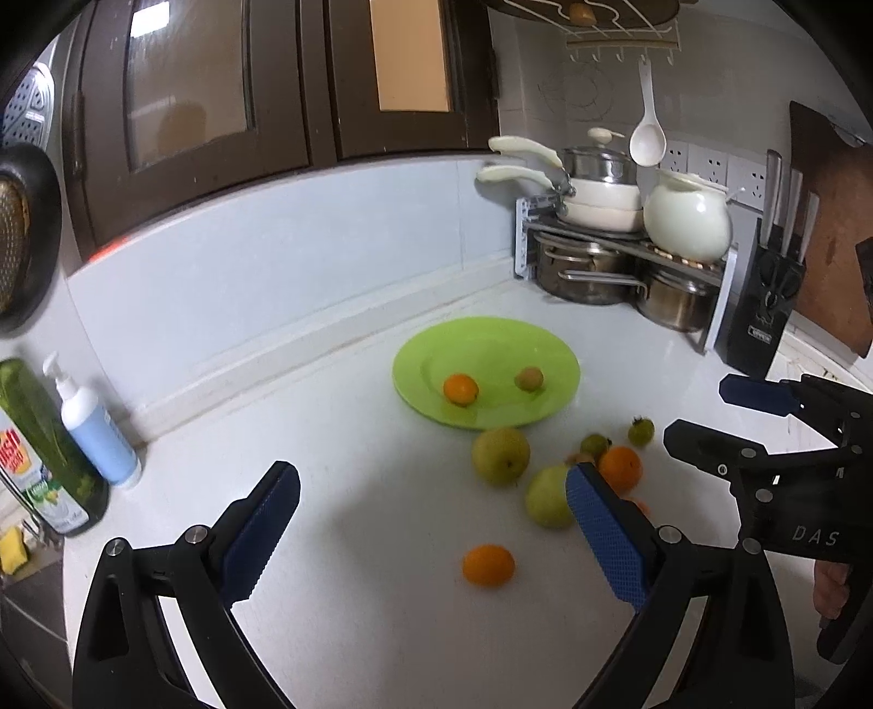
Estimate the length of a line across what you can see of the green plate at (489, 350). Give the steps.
True size ≈ 22.0 cm
Opposite edges: (392, 373), (579, 373)
Apparent size = 579 − 392 = 187 px
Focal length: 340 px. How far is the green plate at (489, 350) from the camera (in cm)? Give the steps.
Depth = focal length × true size ÷ apparent size = 340 × 22.0 ÷ 187 = 40.0 cm
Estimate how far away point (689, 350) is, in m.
0.418
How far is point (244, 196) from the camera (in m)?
0.319
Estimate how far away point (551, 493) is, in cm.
22.2
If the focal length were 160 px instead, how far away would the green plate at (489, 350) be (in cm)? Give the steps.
Depth = focal length × true size ÷ apparent size = 160 × 22.0 ÷ 187 = 18.8 cm
